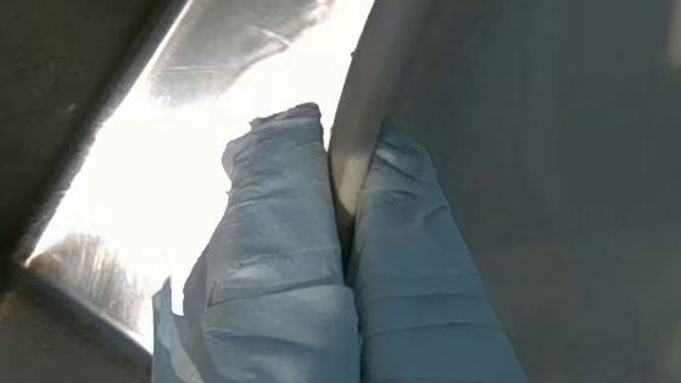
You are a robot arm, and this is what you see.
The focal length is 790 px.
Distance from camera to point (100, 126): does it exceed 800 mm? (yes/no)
No.
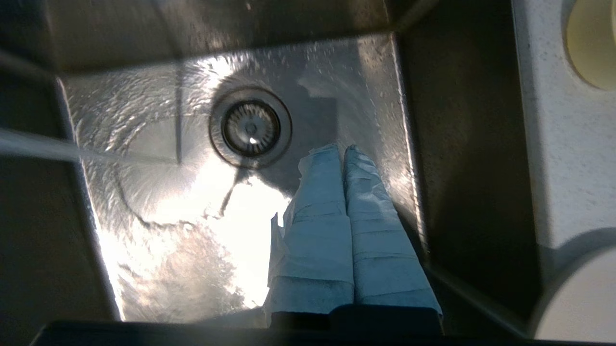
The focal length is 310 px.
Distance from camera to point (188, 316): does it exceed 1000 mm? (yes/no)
No.
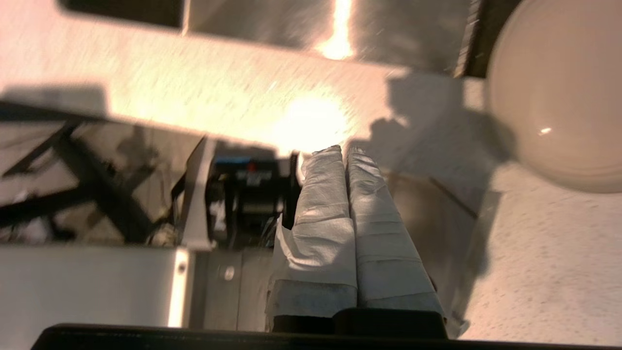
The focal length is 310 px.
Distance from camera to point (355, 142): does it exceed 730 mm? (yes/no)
No.
